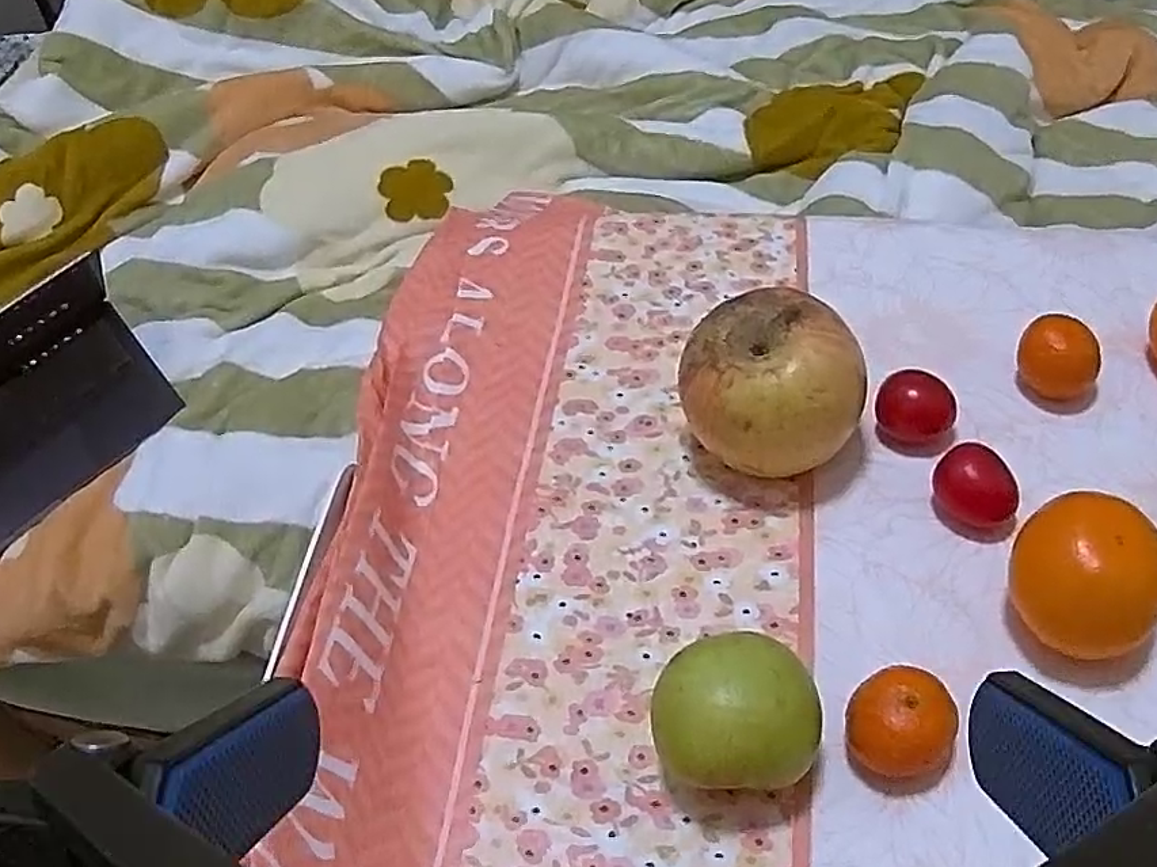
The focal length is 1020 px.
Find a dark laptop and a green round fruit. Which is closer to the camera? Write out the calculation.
Dark laptop: pixel (37, 400), depth ≈ 75.4 cm
Green round fruit: pixel (738, 719), depth ≈ 28.1 cm
Comparison: 28.1 < 75.4
Answer: green round fruit
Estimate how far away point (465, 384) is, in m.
0.440
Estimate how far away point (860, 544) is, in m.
0.373
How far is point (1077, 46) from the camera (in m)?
0.988
